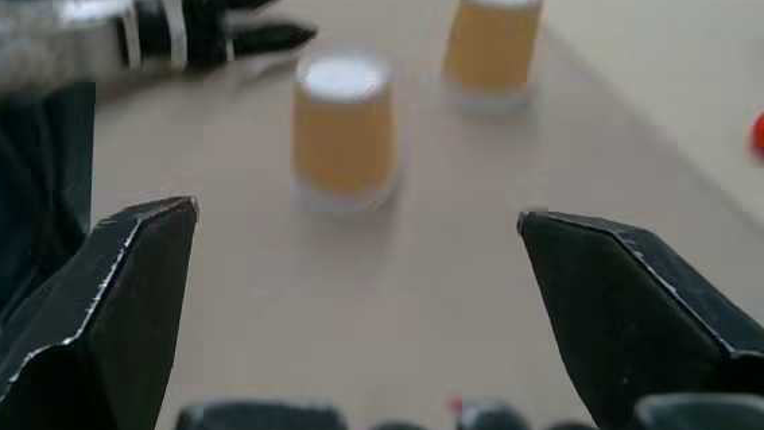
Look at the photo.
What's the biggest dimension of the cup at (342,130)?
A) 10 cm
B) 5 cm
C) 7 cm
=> A
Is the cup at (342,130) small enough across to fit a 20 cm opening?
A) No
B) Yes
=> B
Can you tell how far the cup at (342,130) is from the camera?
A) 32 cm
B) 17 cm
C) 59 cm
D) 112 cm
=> A
